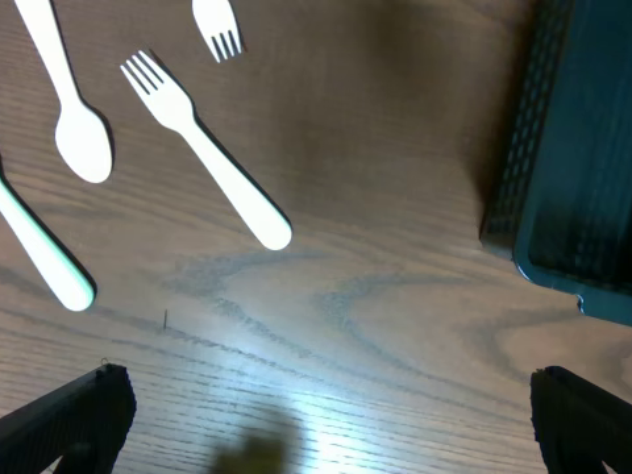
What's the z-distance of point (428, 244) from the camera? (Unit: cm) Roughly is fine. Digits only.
30

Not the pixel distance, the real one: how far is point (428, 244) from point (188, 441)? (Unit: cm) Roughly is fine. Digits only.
22

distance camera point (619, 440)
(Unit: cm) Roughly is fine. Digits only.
7

